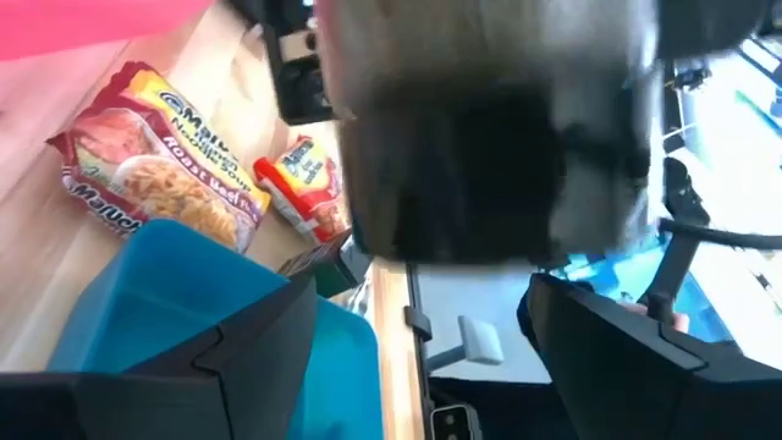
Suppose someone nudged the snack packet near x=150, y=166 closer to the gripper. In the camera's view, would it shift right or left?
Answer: Right
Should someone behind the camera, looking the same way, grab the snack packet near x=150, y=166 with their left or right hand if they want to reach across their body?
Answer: Right
